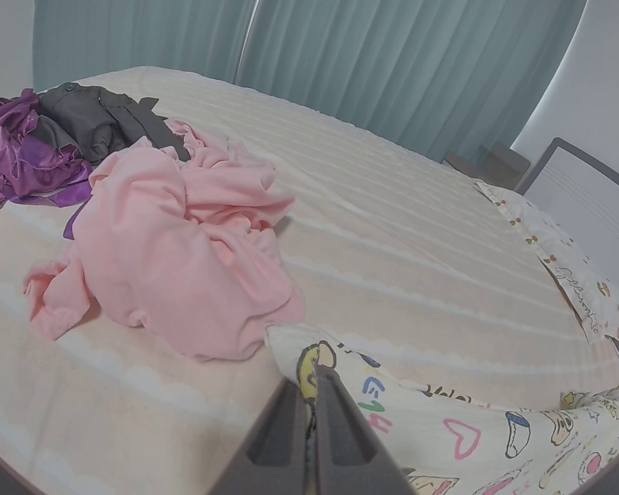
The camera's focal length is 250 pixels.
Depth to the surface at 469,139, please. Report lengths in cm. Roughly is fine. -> Around 128 centimetres.
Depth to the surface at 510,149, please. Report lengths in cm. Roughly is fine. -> Around 116 centimetres.
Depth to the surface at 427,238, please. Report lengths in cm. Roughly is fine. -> Around 40 centimetres.
